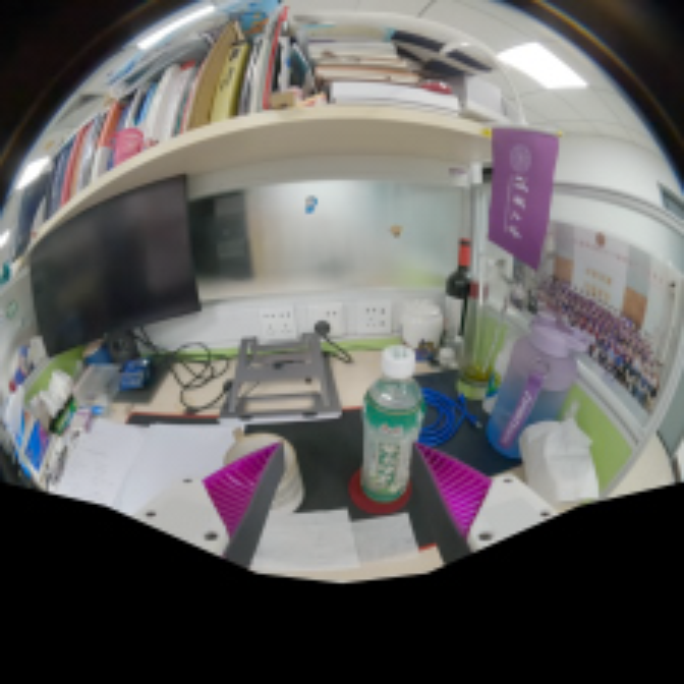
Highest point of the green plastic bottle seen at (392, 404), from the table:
21.8 centimeters
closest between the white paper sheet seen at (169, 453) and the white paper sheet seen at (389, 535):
The white paper sheet seen at (389, 535)
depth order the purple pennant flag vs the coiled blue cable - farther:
The coiled blue cable
